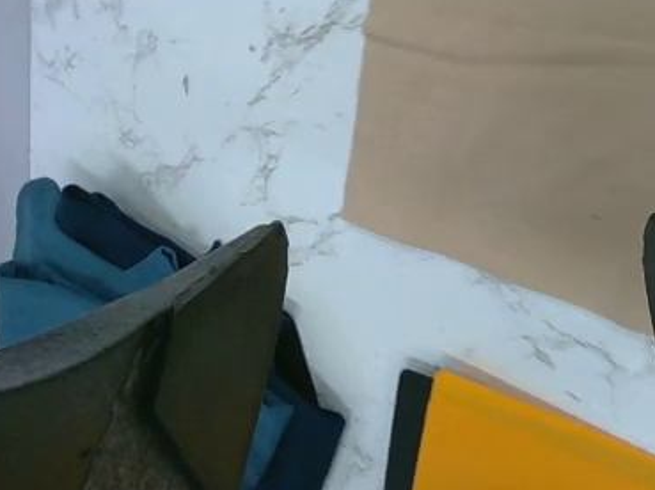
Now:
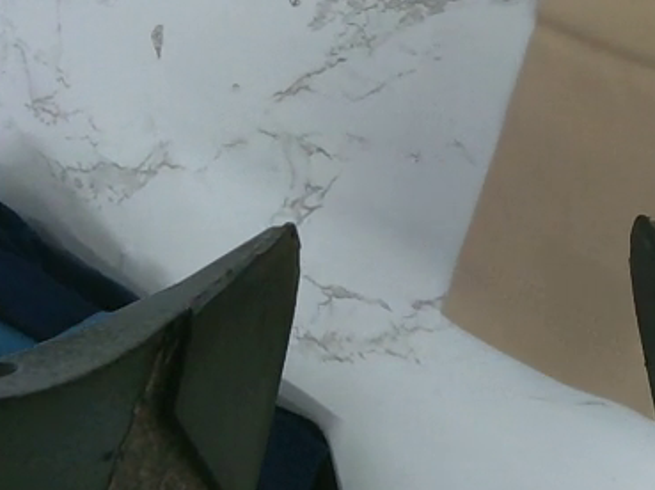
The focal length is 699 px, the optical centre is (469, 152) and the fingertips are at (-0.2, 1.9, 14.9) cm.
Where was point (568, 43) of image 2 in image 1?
[381, 45]
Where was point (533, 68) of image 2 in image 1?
[367, 63]
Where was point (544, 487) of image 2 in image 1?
[410, 321]
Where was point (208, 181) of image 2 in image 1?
[218, 165]
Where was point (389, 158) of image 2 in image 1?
[307, 130]
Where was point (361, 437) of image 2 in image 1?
[313, 316]
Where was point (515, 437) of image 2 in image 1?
[392, 292]
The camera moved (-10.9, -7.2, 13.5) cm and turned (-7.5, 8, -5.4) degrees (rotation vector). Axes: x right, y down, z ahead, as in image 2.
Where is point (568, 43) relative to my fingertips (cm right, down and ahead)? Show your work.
Same point in image 1: (381, 45)
Lens distortion: small
With the camera's turn undone = (381, 45) rotated by (7.5, -8, 5.4) degrees = (291, -69)
Shift in x = 291 - 568 = -277 px
Pixels from centre = 291 - 469 = -178 px
Depth = (focal length * move right - pixels from centre * move ahead) / shift = (699 * (-10.9) - (-178) * 13.5) / (-277) = (-7619.1 - (-2403)) / (-277) = -5216.1 / (-277) = 18.8 cm
Right of the camera = (x - centre x) * depth / focal length = (568 - 469) * 18.8 / 699 = 2.7 cm
Down from the camera = (y - centre y) * depth / focal length = (43 - 152) * 18.8 / 699 = -2.9 cm
From the fingertips = (right, down, depth) - fingertips = (2.7, -2.9, 18.8) - (-0.2, 1.9, 14.9) = (2.9, -4.8, 3.9) cm
Is that point where the fingertips would close? no
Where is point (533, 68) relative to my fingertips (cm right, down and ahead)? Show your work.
Same point in image 1: (367, 63)
Lens distortion: small
With the camera's turn undone = (367, 63) rotated by (7.5, -8, 5.4) degrees = (274, -51)
Shift in x = 274 - 533 = -259 px
Pixels from centre = 274 - 469 = -195 px
Depth = (focal length * move right - pixels from centre * move ahead) / shift = (699 * (-10.9) - (-195) * 13.5) / (-259) = (-7619.1 - (-2632.5)) / (-259) = -4986.6 / (-259) = 19.3 cm
Right of the camera = (x - centre x) * depth / focal length = (533 - 469) * 19.3 / 699 = 1.8 cm
Down from the camera = (y - centre y) * depth / focal length = (68 - 152) * 19.3 / 699 = -2.3 cm
From the fingertips = (right, down, depth) - fingertips = (1.8, -2.3, 19.3) - (-0.2, 1.9, 14.9) = (2.0, -4.2, 4.4) cm
Is that point where the fingertips would close? no
